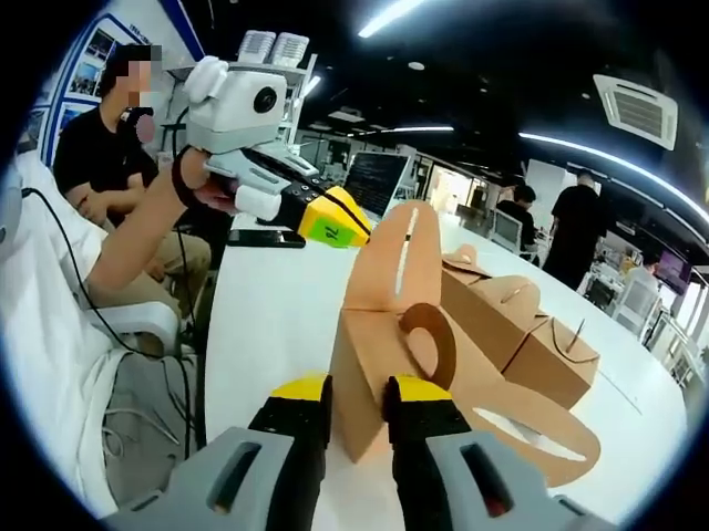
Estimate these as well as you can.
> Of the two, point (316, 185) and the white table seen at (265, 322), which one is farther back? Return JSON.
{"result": "white table seen at (265, 322)"}
